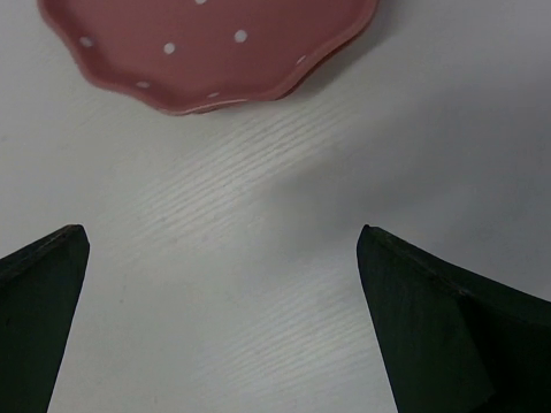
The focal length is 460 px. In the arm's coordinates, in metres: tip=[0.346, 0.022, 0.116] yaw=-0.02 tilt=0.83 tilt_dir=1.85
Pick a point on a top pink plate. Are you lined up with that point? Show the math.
Top pink plate: pixel (191, 5)
Going straight down, the gripper lands at: (285, 196)
Error right in the image ≈ -0.045 m
Error up in the image ≈ 0.103 m
Image right, in the arm's axes = (cos(yaw), sin(yaw)) = (cos(-0.02), sin(-0.02)) = (1.000, -0.020)
Image up, in the arm's axes = (-sin(yaw), cos(yaw)) = (0.020, 1.000)
Move = error right × image right + error up × image up = -0.045 × (1.000, -0.020) + 0.103 × (0.020, 1.000) = (-0.043, 0.104) m
Goal = tip + move = (0.346, 0.022) + (-0.043, 0.104) = (0.303, 0.126) m
Distance to move = √((-0.043)² + 0.104²) = 0.113 m
Lined up (within 0.02 m)? 0.113 ≥ 0.02, so no
